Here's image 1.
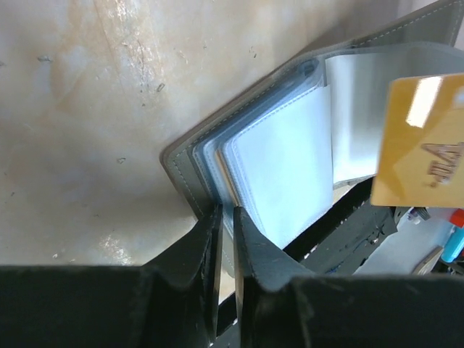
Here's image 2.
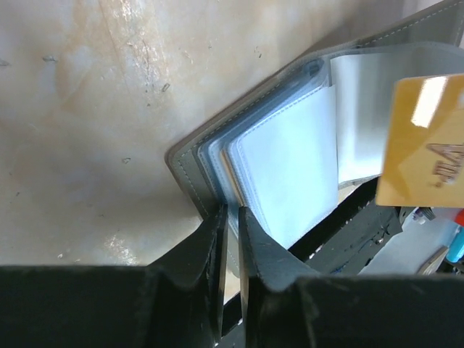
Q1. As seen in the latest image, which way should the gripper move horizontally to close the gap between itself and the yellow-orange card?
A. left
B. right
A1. B

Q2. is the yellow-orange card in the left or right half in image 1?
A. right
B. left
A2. A

